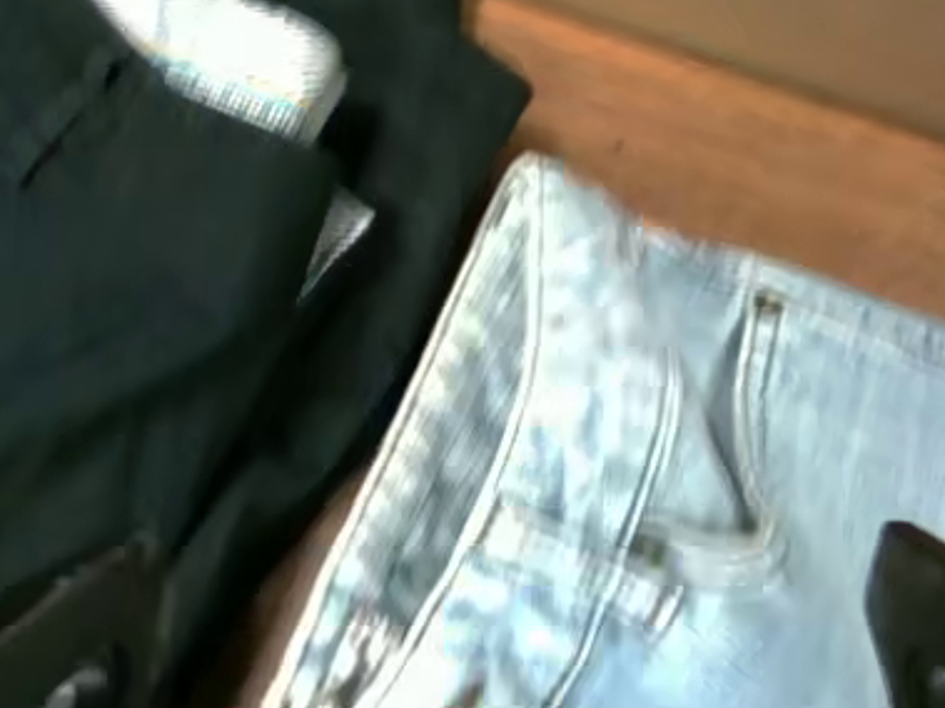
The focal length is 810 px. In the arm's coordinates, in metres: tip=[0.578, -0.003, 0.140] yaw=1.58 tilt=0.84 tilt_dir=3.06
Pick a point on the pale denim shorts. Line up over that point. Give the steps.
Pale denim shorts: at (726, 502)
Going straight down, the gripper lands at: (469, 585)
Gap right in the image ≈ 0.077 m
Gap up in the image ≈ 0.025 m
Image right, in the arm's axes = (cos(yaw), sin(yaw)) = (cos(1.58), sin(1.58)) = (-0.009, 1.000)
Image up, in the arm's axes = (-sin(yaw), cos(yaw)) = (-1.000, -0.009)
Move = gap right × image right + gap up × image up = 0.077 × (-0.009, 1.000) + 0.025 × (-1.000, -0.009) = (-0.026, 0.077) m
New position = tip + move = (0.578, -0.003) + (-0.026, 0.077) = (0.552, 0.074) m
Distance to move = √((-0.026)² + 0.077²) = 0.081 m
Lined up before the move (within 0.02 m)? 0.081 ≥ 0.02, so no
